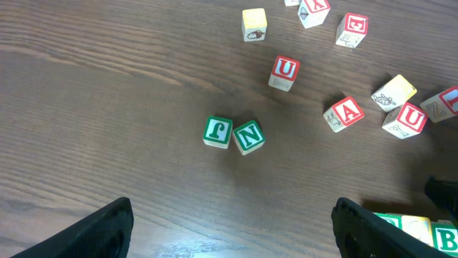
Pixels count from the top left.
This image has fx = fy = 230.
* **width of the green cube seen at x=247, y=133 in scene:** 0.033 m.
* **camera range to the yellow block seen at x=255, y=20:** 0.311 m.
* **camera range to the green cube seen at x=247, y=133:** 0.271 m.
